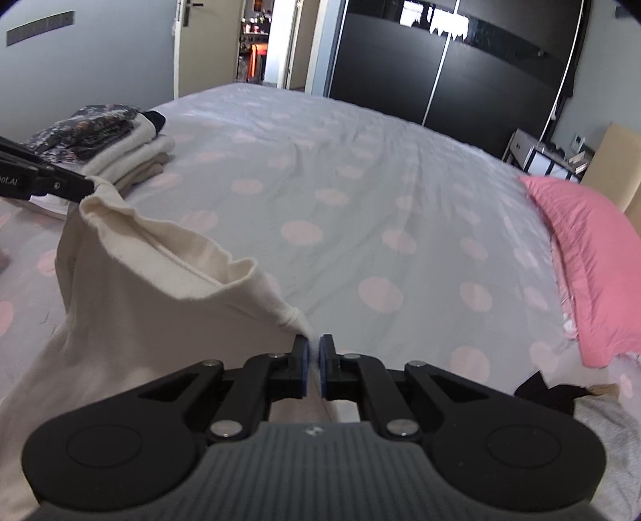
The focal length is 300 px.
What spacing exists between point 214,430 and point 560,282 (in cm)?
83.2

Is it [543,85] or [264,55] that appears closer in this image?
[543,85]

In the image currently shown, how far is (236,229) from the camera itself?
50.7 centimetres

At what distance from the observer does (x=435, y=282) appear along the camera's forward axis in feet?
1.644

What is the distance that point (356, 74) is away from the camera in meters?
2.015

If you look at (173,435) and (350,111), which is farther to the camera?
(350,111)

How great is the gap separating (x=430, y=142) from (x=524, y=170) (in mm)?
697

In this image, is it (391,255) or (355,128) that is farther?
(355,128)

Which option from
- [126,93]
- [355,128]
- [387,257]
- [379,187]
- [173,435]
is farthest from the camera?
[126,93]

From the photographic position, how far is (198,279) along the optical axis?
140mm

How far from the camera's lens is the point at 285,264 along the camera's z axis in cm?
46.9

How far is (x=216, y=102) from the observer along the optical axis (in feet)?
3.505

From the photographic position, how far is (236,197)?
57.4 centimetres

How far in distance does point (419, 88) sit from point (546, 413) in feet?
8.023

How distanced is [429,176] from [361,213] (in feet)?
1.222

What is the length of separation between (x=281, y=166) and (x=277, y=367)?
0.670 metres

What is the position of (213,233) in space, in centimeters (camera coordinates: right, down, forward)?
(-17.5, -6.2, 48.8)

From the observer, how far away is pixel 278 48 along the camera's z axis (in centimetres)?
298.0

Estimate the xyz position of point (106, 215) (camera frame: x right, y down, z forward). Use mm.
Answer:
(-121, -31, 140)

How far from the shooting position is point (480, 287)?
512 mm

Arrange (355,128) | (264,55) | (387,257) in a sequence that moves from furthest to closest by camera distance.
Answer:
(264,55) → (355,128) → (387,257)

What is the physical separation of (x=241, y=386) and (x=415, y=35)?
8.141 feet

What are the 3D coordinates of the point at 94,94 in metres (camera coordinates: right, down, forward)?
(-1.329, -1.050, 1.191)
